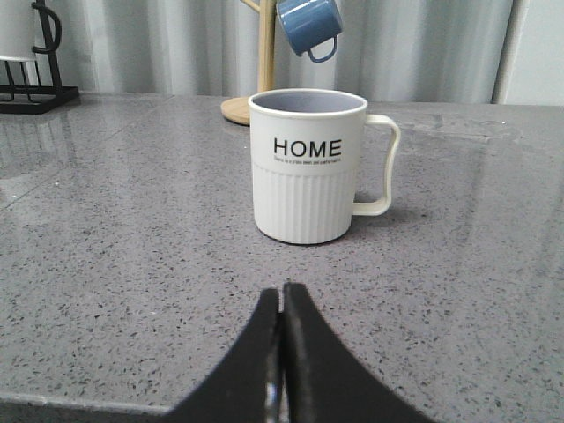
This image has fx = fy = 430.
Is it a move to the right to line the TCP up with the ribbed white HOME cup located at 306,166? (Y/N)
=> Y.
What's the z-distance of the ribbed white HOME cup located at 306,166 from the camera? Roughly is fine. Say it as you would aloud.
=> Eleven inches.
